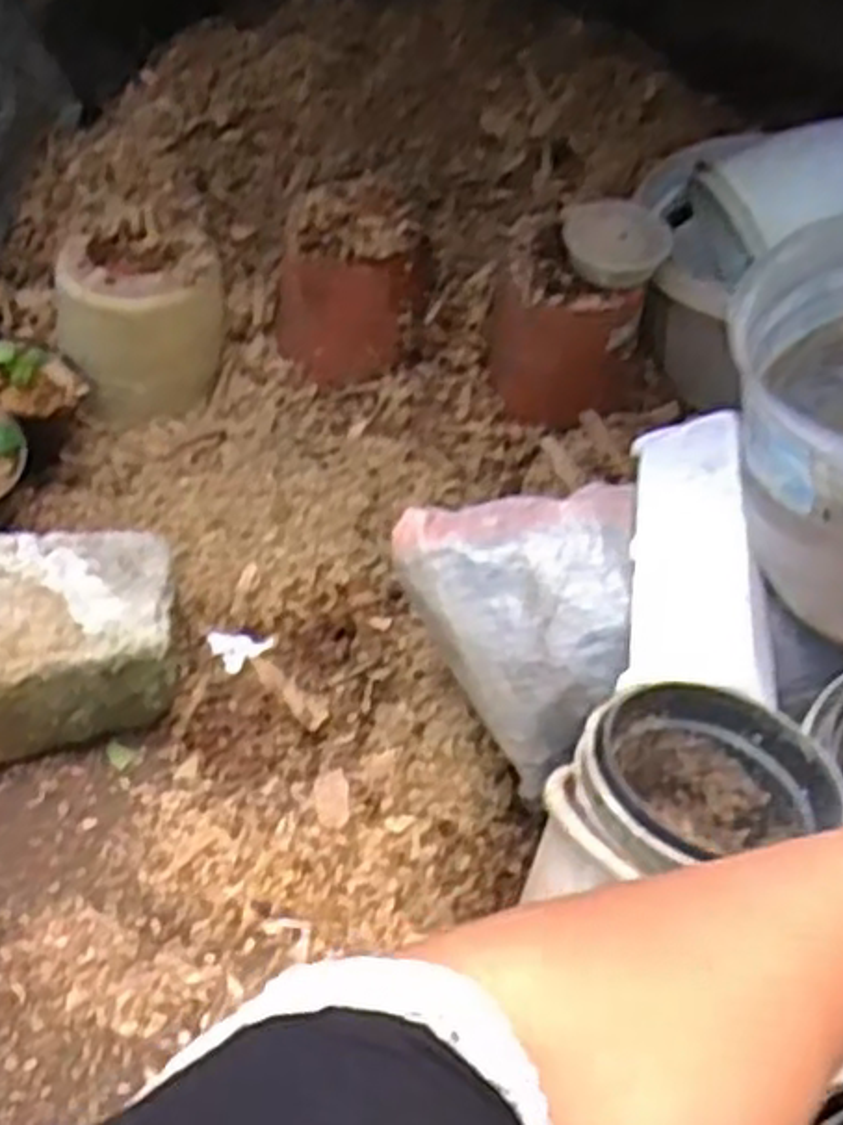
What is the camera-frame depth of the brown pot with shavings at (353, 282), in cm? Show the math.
Edges: (355, 176), (355, 384)
True size across the view ~ 20.6 cm
Size in pixels = 384 - 176 = 208 px
Focal length ~ 1180 px
Depth = focal length * true size / size in pixels = 1180 * 20.6 / 208 = 116.9 cm
